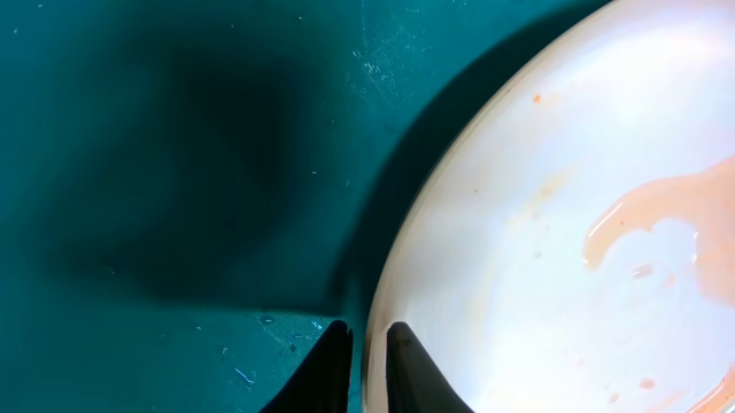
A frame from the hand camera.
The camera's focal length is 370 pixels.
The straight-line distance between the gripper tips and the white plate located at (555, 333) is 6.3 cm.
